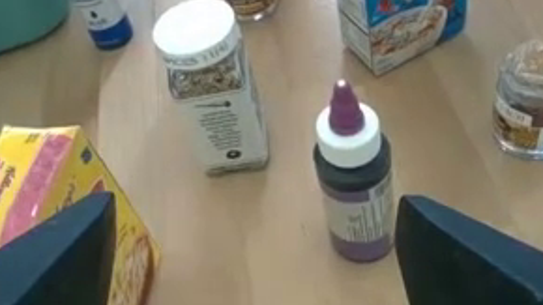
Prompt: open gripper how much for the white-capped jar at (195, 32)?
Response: ~4.4 centimetres

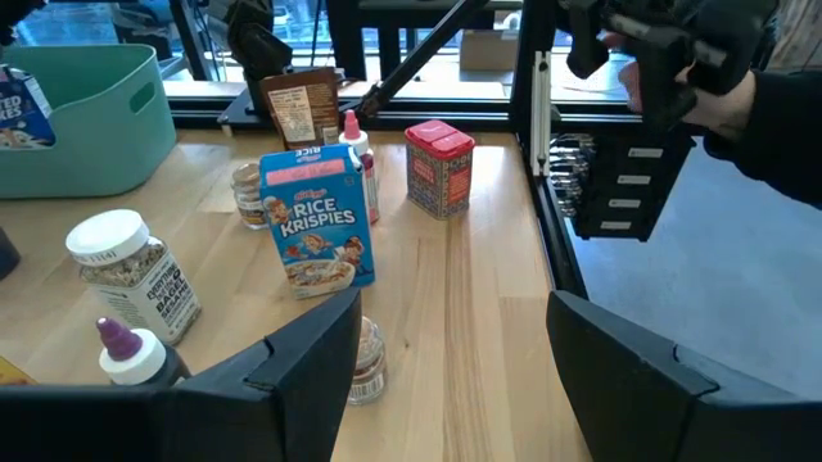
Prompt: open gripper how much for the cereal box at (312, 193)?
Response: ~7.3 centimetres

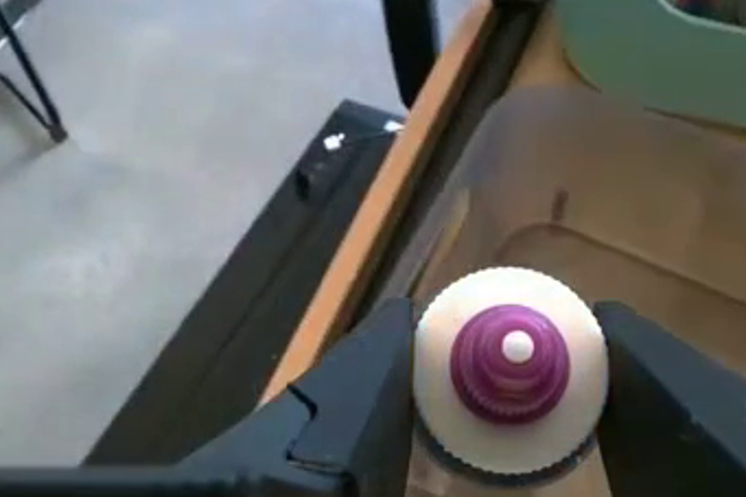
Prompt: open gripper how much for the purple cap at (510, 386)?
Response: ~1.5 centimetres

